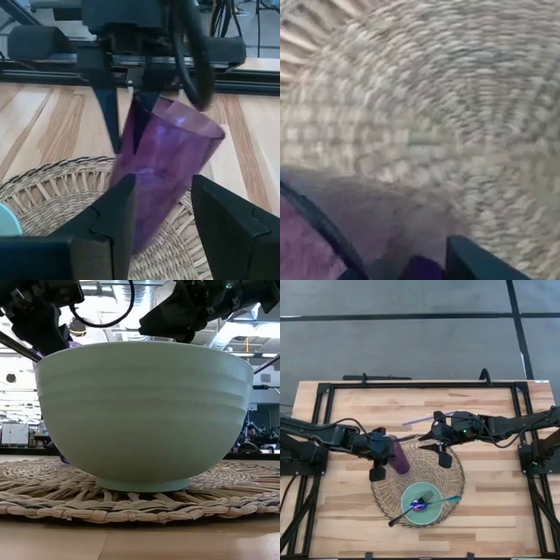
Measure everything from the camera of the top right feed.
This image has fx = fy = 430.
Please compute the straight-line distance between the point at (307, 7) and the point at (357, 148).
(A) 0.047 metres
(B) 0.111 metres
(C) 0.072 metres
B
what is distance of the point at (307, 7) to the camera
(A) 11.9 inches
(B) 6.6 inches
A
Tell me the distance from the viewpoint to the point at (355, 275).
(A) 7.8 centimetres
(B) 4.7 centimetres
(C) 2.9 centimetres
A
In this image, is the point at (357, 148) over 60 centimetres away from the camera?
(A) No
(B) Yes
A
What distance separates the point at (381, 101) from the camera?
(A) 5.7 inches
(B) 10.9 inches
B
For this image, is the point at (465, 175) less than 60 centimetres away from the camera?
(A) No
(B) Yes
B
